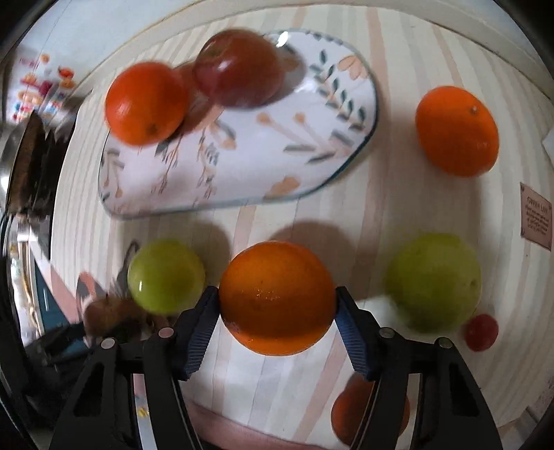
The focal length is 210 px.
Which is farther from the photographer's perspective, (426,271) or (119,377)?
(426,271)

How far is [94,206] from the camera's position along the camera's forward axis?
0.22 meters

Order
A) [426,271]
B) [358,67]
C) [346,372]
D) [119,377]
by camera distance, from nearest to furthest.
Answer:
1. [119,377]
2. [426,271]
3. [358,67]
4. [346,372]

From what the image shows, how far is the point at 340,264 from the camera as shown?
0.429 ft

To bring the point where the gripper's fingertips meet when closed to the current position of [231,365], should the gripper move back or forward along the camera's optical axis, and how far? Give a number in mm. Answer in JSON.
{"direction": "forward", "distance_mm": 20}

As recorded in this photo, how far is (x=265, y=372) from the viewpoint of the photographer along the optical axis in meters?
0.14

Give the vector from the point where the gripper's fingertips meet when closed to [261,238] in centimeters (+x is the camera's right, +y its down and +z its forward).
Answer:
(-1.1, -3.4, 1.7)

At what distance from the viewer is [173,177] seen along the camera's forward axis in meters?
0.16

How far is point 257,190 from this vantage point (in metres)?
0.12

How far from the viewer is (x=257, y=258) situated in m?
0.10

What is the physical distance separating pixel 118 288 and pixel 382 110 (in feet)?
1.02

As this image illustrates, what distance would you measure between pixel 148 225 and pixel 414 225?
0.22 metres

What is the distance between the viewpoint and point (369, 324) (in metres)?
0.08

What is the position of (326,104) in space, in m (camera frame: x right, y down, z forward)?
(0.035, -0.091, 0.127)

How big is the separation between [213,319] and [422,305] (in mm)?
99

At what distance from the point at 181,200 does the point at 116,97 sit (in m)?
0.10

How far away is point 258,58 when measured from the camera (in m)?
0.10

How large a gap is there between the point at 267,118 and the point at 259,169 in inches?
1.62

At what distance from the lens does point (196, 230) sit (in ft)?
0.53

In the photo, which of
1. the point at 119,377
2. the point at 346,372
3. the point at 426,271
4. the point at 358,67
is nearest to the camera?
the point at 119,377

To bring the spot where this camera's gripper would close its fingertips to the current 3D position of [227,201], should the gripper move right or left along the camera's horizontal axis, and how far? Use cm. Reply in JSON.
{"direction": "left", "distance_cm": 2.9}

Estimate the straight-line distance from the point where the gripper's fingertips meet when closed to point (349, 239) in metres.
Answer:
0.06

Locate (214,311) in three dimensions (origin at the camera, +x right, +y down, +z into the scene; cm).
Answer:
(-3.1, 3.9, 10.3)

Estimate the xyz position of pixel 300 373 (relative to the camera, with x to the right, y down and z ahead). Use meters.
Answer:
(0.019, 0.102, 0.134)

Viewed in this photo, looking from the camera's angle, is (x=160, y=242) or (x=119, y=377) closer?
(x=119, y=377)

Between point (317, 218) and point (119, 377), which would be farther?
point (317, 218)

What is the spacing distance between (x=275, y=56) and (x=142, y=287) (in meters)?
0.17
